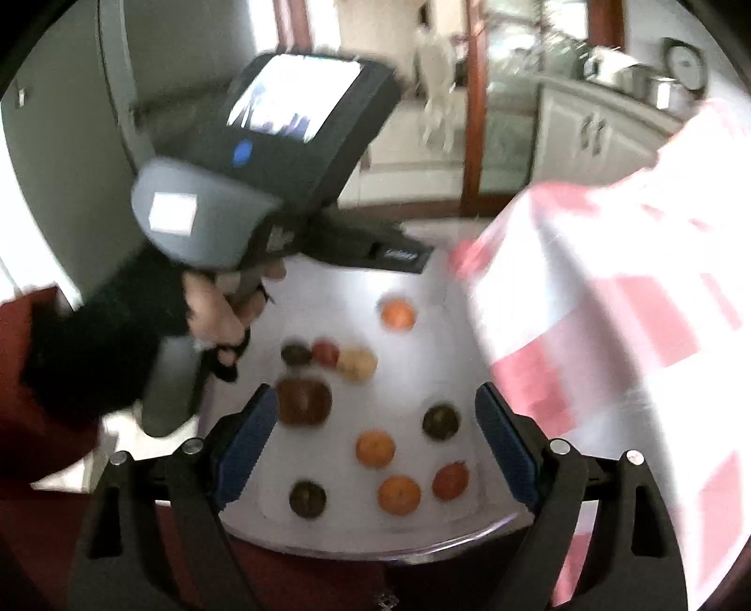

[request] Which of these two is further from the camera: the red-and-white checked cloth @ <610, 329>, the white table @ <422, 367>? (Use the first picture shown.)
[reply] The white table
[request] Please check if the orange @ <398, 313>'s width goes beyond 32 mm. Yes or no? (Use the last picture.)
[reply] Yes
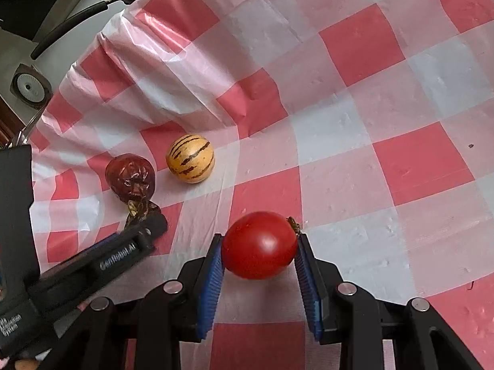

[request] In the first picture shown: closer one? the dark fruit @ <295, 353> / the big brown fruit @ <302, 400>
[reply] The big brown fruit
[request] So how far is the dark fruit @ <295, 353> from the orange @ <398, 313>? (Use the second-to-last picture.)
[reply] Roughly 152 mm
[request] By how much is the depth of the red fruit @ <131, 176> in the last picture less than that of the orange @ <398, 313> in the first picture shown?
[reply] 172 mm
